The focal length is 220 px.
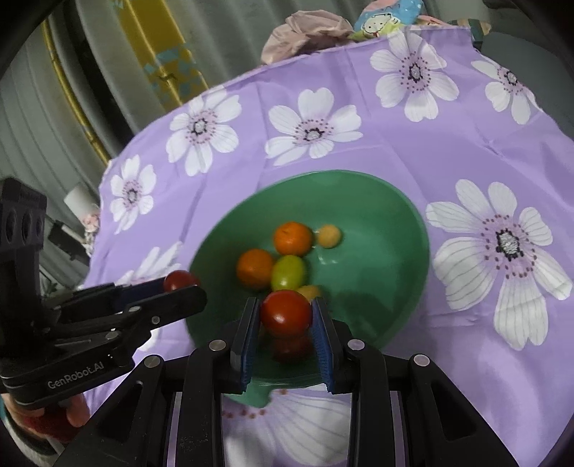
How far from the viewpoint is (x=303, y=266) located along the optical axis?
217 millimetres

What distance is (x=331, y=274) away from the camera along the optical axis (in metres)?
0.23

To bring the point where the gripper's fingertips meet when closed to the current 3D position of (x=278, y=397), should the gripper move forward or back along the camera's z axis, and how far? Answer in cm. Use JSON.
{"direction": "forward", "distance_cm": 2.8}

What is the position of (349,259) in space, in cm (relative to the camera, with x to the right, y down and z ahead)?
(6.7, 1.4, 22.6)

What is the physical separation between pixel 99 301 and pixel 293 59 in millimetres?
558

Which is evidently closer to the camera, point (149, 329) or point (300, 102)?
point (149, 329)

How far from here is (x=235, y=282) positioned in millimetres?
237

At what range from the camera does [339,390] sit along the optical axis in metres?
0.07

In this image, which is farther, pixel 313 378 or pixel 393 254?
pixel 393 254

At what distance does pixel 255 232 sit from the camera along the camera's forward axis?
25.4 centimetres

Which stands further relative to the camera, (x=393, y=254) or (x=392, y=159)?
(x=392, y=159)

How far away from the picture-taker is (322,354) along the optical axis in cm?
8.2

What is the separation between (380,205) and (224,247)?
0.538ft

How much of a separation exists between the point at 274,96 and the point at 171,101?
64.3cm

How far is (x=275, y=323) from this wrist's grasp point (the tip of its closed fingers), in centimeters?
2.4

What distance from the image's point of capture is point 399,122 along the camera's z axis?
0.41 metres

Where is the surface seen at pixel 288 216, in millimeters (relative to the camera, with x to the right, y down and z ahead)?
(4, -36, 254)

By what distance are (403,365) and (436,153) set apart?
1.293 feet

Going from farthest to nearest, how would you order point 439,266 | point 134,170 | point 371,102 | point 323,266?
point 134,170, point 371,102, point 323,266, point 439,266

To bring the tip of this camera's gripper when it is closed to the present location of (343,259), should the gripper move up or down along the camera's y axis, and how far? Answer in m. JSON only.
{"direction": "up", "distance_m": 0.023}

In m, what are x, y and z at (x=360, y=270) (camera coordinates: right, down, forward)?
(0.074, 0.024, 0.213)

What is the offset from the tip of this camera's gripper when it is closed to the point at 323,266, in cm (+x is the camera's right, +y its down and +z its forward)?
(3.9, -1.6, 10.6)

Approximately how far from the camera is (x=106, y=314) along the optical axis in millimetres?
115

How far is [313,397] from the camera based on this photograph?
0.485 ft

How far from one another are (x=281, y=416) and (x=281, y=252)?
0.17 meters

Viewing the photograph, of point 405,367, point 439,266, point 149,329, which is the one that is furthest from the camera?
point 439,266

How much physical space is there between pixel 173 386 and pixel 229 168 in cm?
51.1
